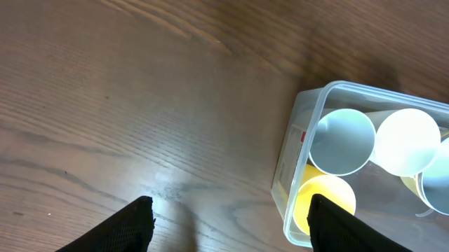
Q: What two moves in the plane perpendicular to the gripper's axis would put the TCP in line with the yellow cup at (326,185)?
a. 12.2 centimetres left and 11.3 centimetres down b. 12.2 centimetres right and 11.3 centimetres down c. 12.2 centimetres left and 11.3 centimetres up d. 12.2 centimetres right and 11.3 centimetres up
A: b
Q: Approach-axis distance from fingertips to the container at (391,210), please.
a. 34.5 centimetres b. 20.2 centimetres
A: b
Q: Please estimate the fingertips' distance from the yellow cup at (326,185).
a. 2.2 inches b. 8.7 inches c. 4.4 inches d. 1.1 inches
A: b
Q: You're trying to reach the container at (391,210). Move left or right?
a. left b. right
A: b
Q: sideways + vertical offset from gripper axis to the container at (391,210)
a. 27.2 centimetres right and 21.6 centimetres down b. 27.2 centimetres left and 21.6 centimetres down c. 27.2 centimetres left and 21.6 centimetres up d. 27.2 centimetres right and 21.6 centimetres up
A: a
